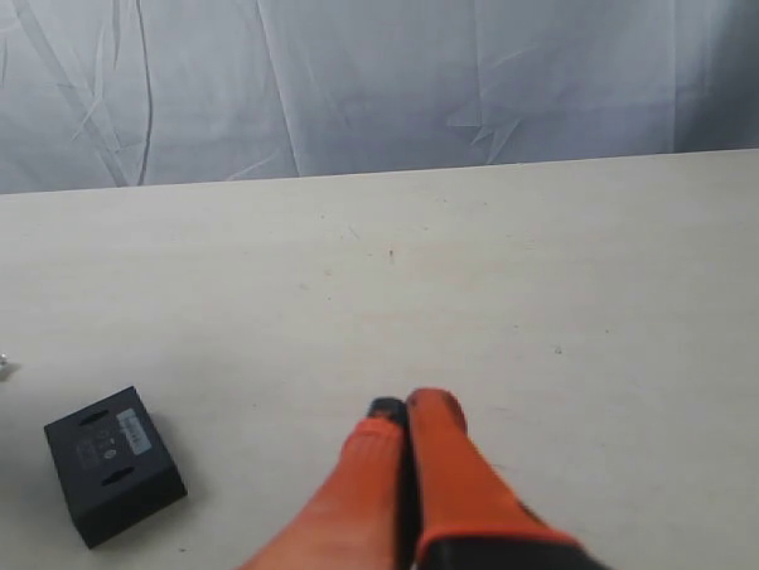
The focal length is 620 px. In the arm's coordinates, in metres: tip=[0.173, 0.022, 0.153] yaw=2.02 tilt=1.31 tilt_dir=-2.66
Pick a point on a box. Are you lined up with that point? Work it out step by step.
Box: at (115, 463)
Spot straight below the gripper: below the picture
Error right in the picture ≈ -0.164 m
Error up in the picture ≈ 0.134 m
Picture right, in the arm's axes = (cos(yaw), sin(yaw)) = (cos(2.02), sin(2.02)) = (-0.434, 0.901)
Picture up, in the arm's axes = (-sin(yaw), cos(yaw)) = (-0.901, -0.434)
Move = error right × picture right + error up × picture up = -0.164 × (-0.434, 0.901) + 0.134 × (-0.901, -0.434) = (-0.050, -0.206) m
Goal = tip + move = (0.173, 0.022) + (-0.050, -0.206) = (0.123, -0.184) m
Distance to move = √((-0.050)² + (-0.206)²) = 0.212 m
Lined up (within 0.02 m)? 0.212 ≥ 0.02, so no
